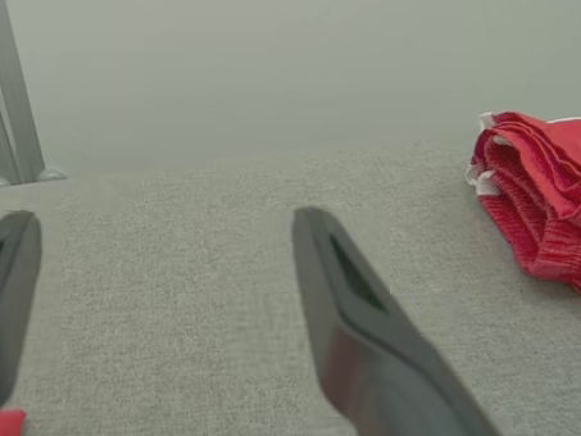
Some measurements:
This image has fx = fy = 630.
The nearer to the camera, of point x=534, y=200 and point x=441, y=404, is point x=441, y=404.
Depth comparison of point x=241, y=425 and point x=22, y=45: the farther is point x=22, y=45.
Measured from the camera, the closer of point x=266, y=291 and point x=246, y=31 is point x=266, y=291.
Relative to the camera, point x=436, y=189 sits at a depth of 17 inches.
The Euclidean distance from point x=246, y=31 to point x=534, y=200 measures 18 inches.
